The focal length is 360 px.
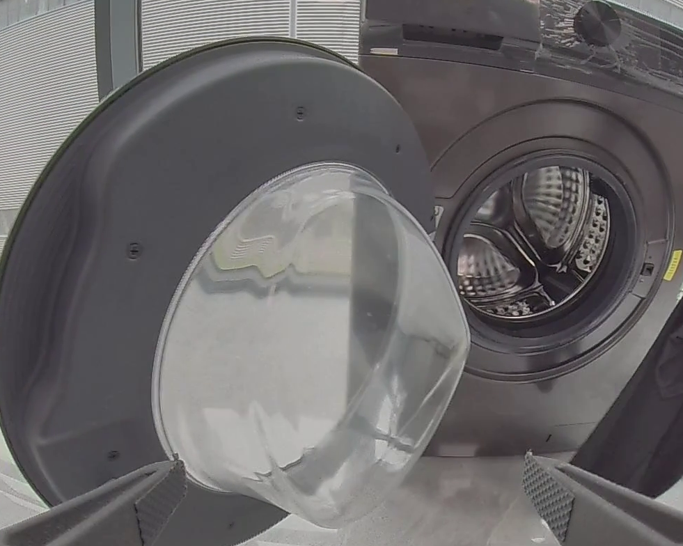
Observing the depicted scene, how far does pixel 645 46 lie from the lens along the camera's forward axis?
0.337 m

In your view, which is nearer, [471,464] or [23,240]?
[23,240]

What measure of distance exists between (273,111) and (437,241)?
1.137 ft

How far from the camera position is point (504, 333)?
22.22 inches

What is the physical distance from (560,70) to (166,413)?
53.8 centimetres

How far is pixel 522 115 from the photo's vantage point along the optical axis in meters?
0.413

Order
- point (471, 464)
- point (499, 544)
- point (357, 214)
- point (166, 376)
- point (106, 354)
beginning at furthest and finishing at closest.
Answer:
1. point (471, 464)
2. point (499, 544)
3. point (357, 214)
4. point (166, 376)
5. point (106, 354)

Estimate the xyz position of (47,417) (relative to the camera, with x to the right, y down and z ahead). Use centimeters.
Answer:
(-14.6, 7.1, 14.0)

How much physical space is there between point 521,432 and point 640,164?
1.765ft

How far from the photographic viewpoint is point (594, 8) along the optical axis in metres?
0.324

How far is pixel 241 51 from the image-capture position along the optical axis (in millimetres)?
183

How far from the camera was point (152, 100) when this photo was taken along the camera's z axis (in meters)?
0.153

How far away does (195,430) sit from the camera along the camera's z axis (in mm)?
212

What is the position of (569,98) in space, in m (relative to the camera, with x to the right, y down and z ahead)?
(0.291, -0.225, 0.388)

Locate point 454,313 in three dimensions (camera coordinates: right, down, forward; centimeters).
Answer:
(10.8, 3.8, 33.6)

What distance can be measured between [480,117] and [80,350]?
462mm

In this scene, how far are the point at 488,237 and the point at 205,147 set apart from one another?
0.734 metres

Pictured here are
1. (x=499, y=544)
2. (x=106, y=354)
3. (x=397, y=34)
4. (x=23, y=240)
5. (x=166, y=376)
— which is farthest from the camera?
(x=499, y=544)

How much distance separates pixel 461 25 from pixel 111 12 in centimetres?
114.0

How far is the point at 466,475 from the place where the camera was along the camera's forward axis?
26.02 inches

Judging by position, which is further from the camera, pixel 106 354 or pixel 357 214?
pixel 357 214

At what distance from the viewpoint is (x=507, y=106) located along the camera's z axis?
1.323 feet

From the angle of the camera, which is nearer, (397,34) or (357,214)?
(357,214)
